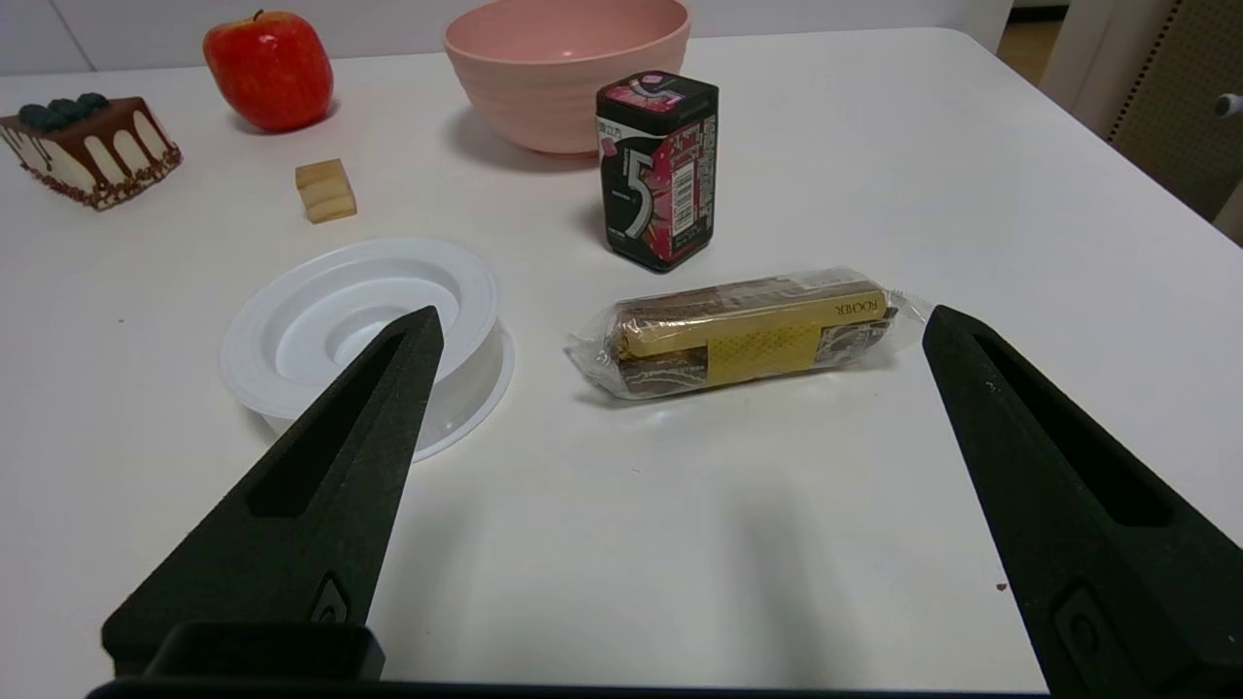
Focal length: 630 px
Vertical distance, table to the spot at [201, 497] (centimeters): 0
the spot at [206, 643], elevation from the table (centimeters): 13
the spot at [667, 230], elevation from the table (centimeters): 3
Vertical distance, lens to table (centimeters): 18
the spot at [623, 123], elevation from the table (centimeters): 7
